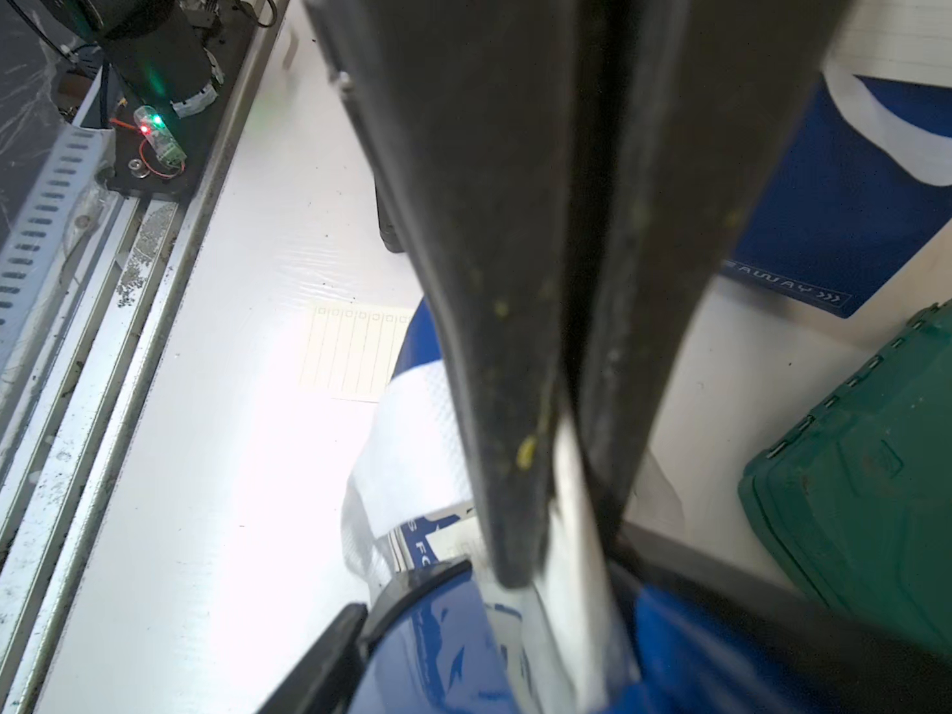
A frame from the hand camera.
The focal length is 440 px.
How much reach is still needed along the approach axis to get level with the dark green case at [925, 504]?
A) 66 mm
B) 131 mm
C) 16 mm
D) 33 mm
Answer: B
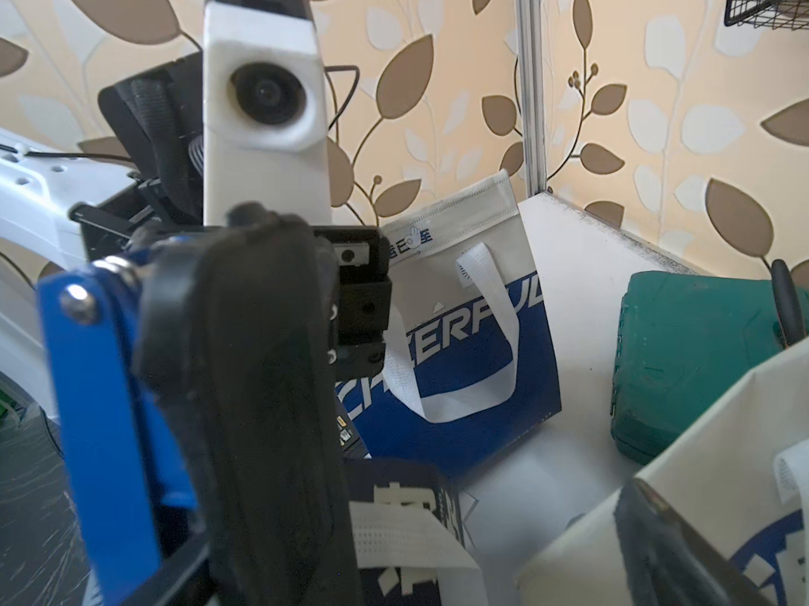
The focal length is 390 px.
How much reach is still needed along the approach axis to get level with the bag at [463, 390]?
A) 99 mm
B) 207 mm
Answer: B
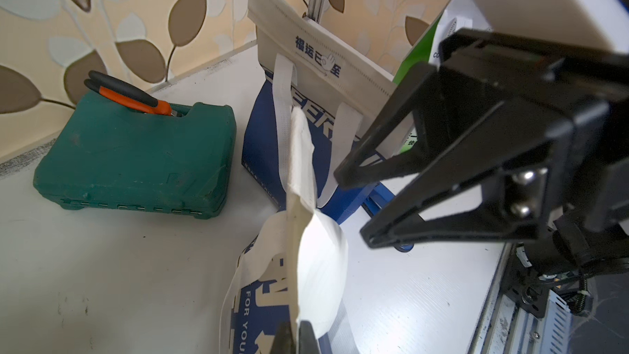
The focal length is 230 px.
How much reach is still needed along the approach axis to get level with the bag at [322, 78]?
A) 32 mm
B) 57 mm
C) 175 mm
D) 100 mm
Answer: C
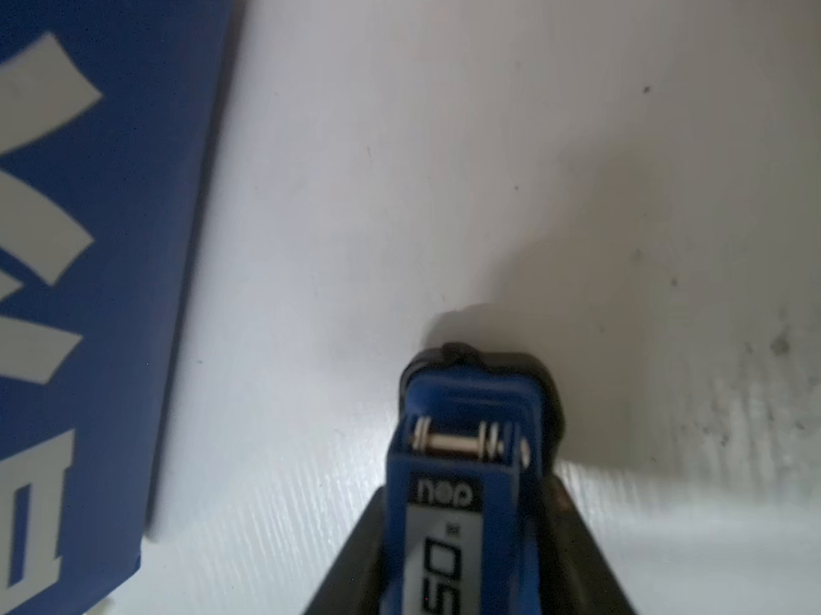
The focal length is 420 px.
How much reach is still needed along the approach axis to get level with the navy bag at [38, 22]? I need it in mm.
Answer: 21 mm
